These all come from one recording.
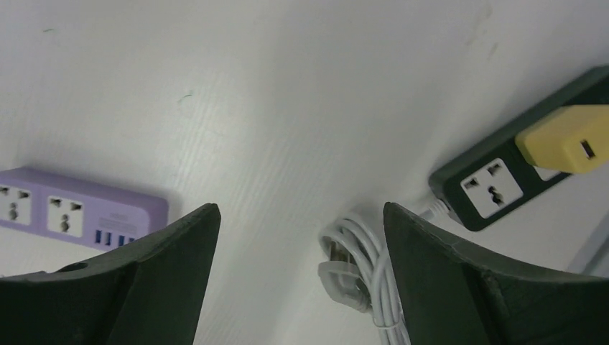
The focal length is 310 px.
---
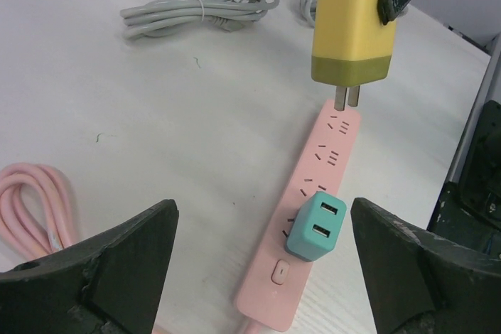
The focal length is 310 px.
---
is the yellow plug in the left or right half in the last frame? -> right
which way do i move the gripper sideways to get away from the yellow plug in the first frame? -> left
